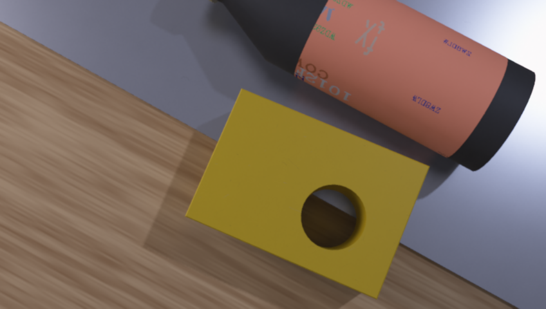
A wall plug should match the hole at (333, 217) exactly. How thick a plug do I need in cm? 3.2
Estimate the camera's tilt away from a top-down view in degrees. 7
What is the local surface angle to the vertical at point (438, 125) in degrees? 39
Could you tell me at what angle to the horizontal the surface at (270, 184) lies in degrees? 0
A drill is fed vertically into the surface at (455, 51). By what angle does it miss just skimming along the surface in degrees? 67
